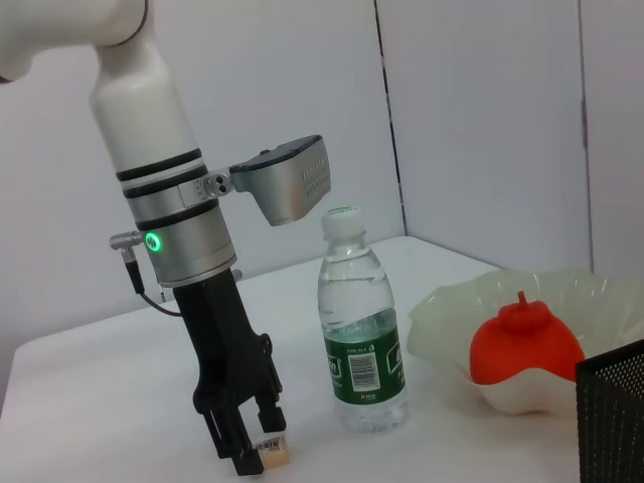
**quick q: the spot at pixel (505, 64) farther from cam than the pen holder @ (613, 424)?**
Yep

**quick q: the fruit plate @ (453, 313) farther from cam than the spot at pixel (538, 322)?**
Yep

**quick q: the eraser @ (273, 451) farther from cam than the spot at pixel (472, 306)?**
Nope

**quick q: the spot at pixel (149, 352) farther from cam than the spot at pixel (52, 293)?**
Nope

